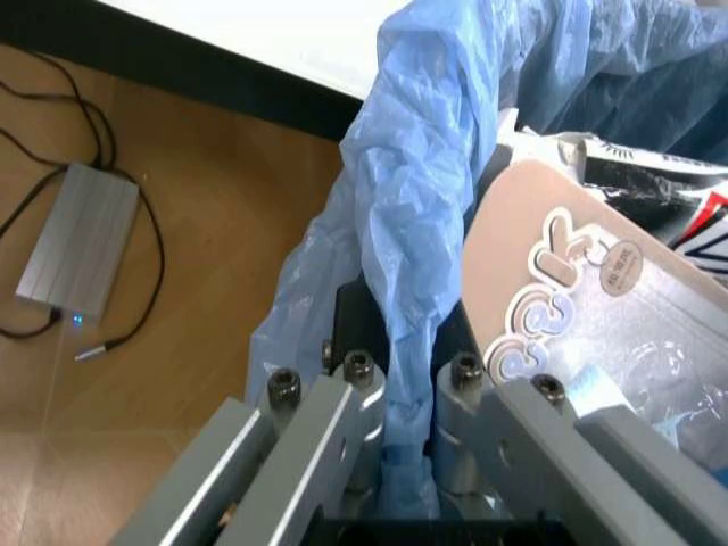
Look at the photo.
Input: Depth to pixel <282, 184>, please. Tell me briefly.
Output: The depth is 42.5 inches.
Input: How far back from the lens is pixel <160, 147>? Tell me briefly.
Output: Its depth is about 37.3 inches.
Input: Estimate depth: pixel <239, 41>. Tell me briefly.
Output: Roughly 6.1 inches.
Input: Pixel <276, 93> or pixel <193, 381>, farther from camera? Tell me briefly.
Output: That would be pixel <193, 381>.
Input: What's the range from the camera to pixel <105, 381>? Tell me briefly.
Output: It's about 29.0 inches away.
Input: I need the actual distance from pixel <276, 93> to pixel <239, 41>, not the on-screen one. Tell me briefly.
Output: Best guess: 1.0 inches.
